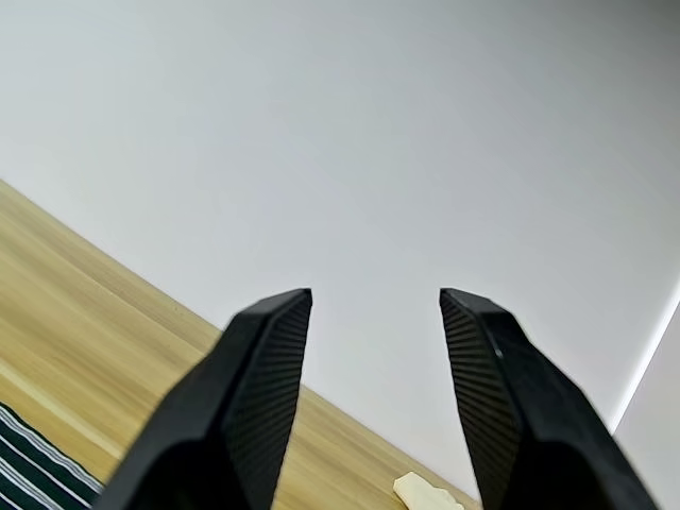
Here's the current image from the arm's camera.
How far off is the surface at 116,476 from whoever took this picture?
Options: 3.0 centimeters | 7.1 centimeters | 4.6 centimeters | 11.0 centimeters
=> 4.6 centimeters
Camera-to-surface at 543,369 range?
Options: 6.2 centimeters | 11.7 centimeters | 21.8 centimeters
=> 6.2 centimeters
Do you think the surface at 92,335 or the surface at 634,476 is closer to the camera?
Options: the surface at 634,476 | the surface at 92,335
=> the surface at 634,476
I'm checking: the surface at 462,411 further than 10 centimeters from the camera?
Options: Yes | No
=> No
The surface at 256,407 or the surface at 101,359: which one is farther away from the camera?
Options: the surface at 256,407 | the surface at 101,359
=> the surface at 101,359
The surface at 462,411 to the surface at 101,359, how far?
Options: 79.5 centimeters | 43.2 centimeters
=> 43.2 centimeters
